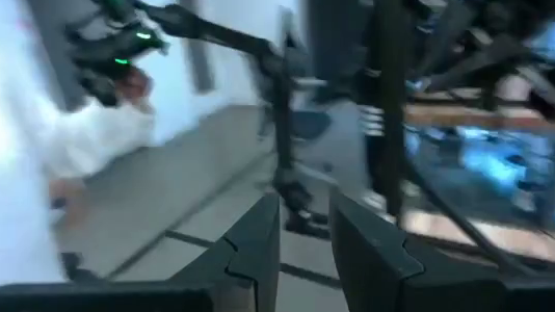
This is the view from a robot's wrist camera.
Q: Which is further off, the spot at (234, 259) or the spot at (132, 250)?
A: Between the spot at (234, 259) and the spot at (132, 250), the more distant from the lens is the spot at (132, 250).
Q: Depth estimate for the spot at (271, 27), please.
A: The range from the camera to the spot at (271, 27) is 12 feet.
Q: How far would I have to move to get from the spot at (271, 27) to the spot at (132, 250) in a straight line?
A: In the real scene, the spot at (271, 27) and the spot at (132, 250) are separated by 9 feet, point to point.
